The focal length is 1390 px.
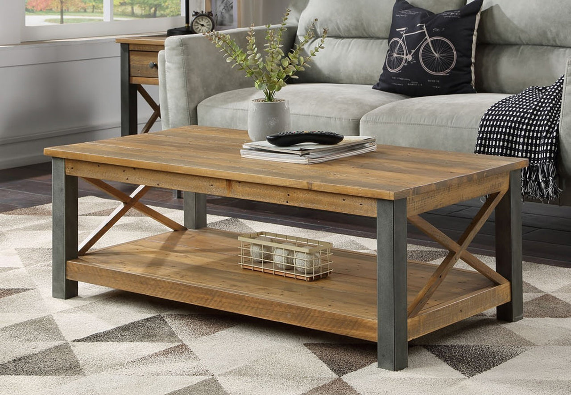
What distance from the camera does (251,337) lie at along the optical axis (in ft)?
10.7

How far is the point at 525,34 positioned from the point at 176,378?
9.34ft

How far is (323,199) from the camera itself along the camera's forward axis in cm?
299

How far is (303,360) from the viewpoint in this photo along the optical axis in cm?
303

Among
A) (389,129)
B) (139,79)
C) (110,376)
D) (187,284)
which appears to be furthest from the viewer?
(139,79)

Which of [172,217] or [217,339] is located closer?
[217,339]

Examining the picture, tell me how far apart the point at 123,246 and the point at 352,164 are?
0.96 metres

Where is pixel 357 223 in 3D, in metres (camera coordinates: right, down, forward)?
(0.27, 0.10, 5.12)

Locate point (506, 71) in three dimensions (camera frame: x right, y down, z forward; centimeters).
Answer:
(84, -48, 531)

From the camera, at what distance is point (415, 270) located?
11.8 feet

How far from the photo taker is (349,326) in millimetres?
3030

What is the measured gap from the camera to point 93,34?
7.70m

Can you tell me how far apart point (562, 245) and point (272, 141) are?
1.53 metres

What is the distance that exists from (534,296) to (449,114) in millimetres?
1079

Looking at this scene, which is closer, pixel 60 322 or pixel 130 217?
pixel 60 322

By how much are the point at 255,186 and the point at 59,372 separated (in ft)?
2.01

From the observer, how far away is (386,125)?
190 inches

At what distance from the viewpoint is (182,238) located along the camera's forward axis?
413 cm

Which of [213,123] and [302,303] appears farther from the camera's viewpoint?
[213,123]

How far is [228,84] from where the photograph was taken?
5765 millimetres

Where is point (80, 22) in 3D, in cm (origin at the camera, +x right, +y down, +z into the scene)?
(-112, -96, 762)

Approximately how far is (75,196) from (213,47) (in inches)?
79.2

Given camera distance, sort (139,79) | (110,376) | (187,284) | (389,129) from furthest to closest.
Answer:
(139,79) > (389,129) > (187,284) > (110,376)
